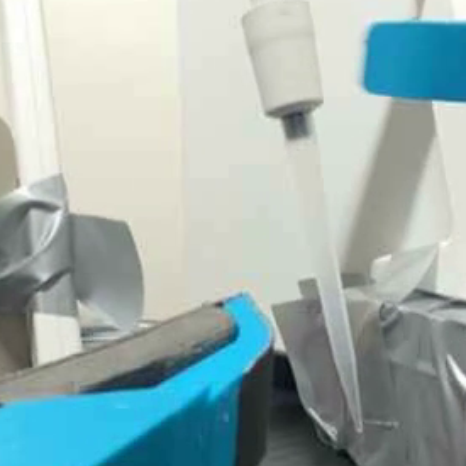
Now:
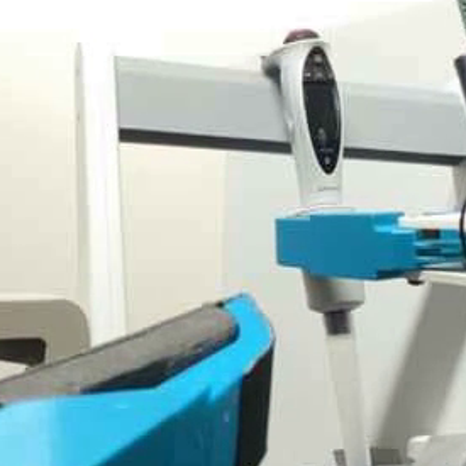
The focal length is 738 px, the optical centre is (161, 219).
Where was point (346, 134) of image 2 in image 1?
out of view
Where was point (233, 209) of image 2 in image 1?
[188, 52]
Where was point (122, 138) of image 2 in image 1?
out of view
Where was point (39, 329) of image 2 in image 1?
out of view
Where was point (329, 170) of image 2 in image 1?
out of view
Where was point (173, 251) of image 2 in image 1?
[140, 120]
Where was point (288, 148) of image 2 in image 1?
out of view
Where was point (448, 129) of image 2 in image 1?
out of view
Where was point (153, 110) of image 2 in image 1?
out of view
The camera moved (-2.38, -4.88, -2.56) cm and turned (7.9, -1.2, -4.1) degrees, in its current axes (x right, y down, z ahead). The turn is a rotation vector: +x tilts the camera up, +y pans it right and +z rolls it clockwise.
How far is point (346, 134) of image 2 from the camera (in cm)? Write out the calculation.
In image 1: out of view, so can't triangulate
Depth ≈ 47.8 cm
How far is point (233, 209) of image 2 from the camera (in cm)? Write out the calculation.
In image 1: (188, 52)
Lens distortion: small
Corrected for the turn = (188, 52) rotated by (-7.9, 1.2, 4.1) degrees = (211, 159)
Disparity in y = 159 − 209 = -50 px
Pixels from centre = 159 − 219 = -60 px
Depth = (focal length × move down − pixels from centre × move ahead) ÷ disparity = (738 × (-4.88) − (-60) × (-2.56)) ÷ (-50) = (-3601.44 − 153.6) ÷ (-50) = -3755.04 ÷ (-50) = 75.1 cm
